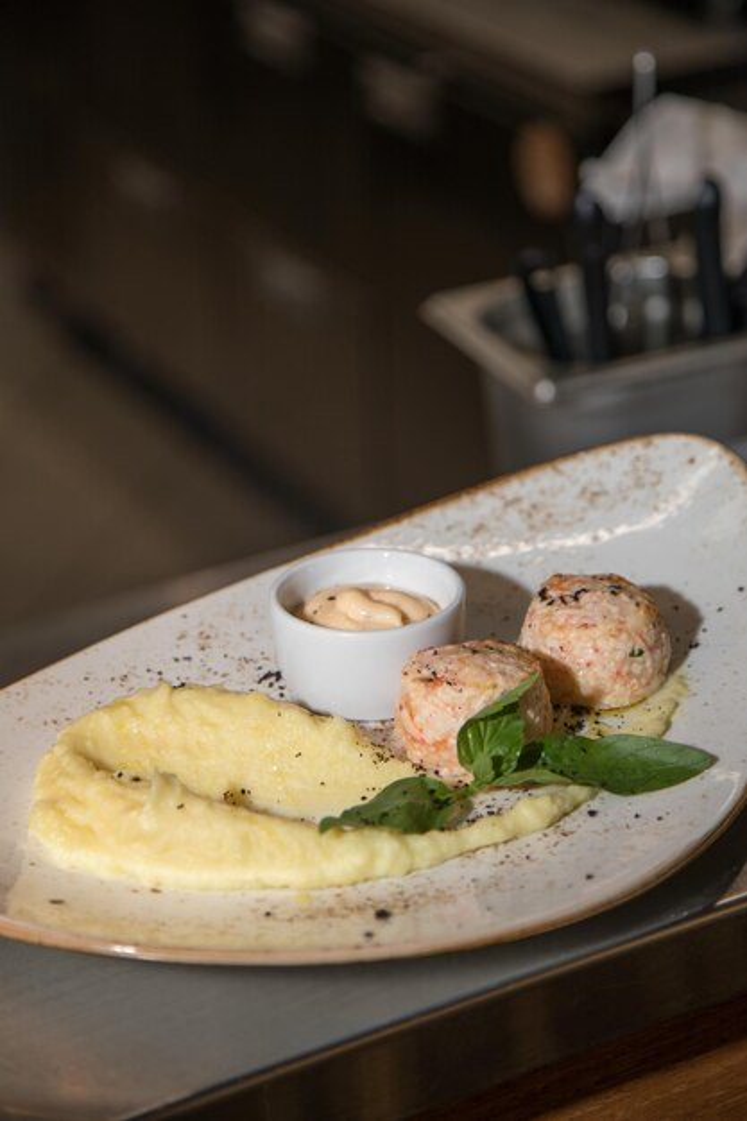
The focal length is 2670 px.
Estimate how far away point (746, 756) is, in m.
0.860
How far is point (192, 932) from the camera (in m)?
0.790
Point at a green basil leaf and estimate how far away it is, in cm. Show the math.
Location: (622, 761)
Opposite edges: (540, 758), (710, 765)
Size in the image = √((710 − 540)² + (765 − 758)²) = 170 px
Actual size ≈ 5.5 cm
Distance = focal length × actual size / size in the image = 2670 × 5.5 / 170 = 86.4 cm
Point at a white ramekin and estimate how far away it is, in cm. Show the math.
Location: (359, 652)
Opposite edges: (285, 681), (452, 568)
Size in the image = √((452 − 285)² + (681 − 568)²) = 202 px
Actual size ≈ 7.0 cm
Distance = focal length × actual size / size in the image = 2670 × 7.0 / 202 = 92.5 cm
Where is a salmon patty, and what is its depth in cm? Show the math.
Location: (463, 697)
Opposite edges: (394, 735), (536, 659)
Size in the image = √((536 − 394)² + (735 − 659)²) = 161 px
Actual size ≈ 5.2 cm
Distance = focal length × actual size / size in the image = 2670 × 5.2 / 161 = 86.2 cm
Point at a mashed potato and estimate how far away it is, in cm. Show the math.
Location: (235, 797)
Opposite edges: (36, 781), (574, 808)
Size in the image = √((574 − 36)² + (808 − 781)²) = 539 px
Actual size ≈ 17.1 cm
Distance = focal length × actual size / size in the image = 2670 × 17.1 / 539 = 84.7 cm
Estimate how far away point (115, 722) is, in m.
0.881
